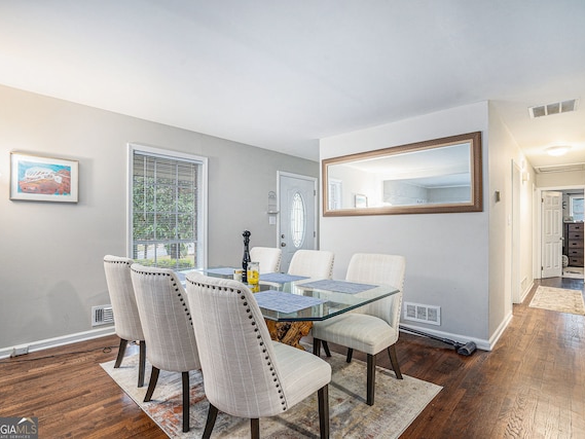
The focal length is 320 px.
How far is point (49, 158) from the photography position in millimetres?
3083

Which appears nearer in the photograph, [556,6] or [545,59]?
[556,6]

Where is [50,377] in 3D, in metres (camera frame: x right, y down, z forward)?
(-1.84, 1.21, 2.50)

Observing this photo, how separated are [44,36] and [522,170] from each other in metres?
5.82

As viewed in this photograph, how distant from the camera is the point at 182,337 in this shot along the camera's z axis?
182 cm

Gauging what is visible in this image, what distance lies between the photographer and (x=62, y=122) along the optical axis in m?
3.17

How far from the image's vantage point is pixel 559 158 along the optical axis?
5.31 meters

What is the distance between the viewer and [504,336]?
332cm

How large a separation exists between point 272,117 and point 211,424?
2957 millimetres

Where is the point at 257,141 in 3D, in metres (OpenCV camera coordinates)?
(-0.50, -1.13, 4.64)

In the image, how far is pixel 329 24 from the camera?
1917 mm

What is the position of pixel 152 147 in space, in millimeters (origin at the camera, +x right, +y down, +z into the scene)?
(-1622, -838, 3778)

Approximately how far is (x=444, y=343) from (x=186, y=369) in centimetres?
249

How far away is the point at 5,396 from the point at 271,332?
6.09 feet

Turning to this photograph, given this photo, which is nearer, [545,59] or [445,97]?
[545,59]

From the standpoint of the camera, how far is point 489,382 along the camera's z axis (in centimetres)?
234

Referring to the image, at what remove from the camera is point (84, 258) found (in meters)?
3.29

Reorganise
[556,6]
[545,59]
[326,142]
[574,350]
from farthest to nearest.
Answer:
1. [326,142]
2. [574,350]
3. [545,59]
4. [556,6]

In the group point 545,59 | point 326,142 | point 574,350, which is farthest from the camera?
point 326,142

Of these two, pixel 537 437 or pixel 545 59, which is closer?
pixel 537 437

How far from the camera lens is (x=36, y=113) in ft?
9.98

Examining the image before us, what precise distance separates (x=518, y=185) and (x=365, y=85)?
3238 millimetres

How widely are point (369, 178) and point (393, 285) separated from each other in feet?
5.70
